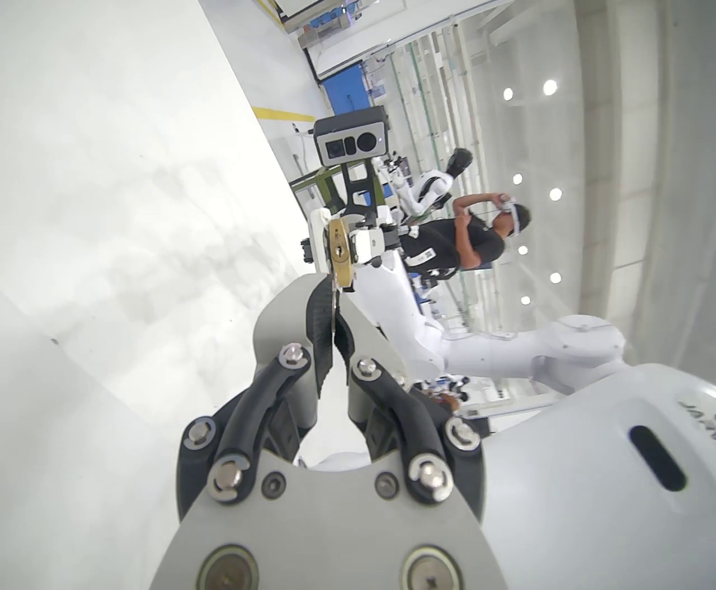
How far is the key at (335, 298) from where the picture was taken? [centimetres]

It's 12.7 cm away.

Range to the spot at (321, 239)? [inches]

Maybe 7.4 in.

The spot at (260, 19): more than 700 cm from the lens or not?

no

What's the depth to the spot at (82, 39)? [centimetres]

Somewhere near 21.3 cm.

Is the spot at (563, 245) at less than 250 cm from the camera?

no

